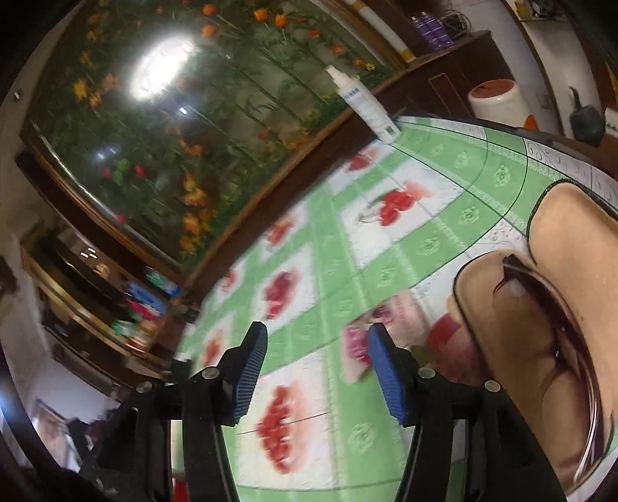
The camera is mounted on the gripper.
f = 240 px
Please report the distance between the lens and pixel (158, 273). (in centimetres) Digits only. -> 135.1
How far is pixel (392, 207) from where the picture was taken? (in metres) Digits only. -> 0.266
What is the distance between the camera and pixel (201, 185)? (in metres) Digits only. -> 1.125
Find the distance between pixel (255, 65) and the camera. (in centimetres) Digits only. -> 83.1
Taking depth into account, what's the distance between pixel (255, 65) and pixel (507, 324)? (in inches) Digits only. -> 51.7
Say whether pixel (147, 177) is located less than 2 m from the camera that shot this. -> yes
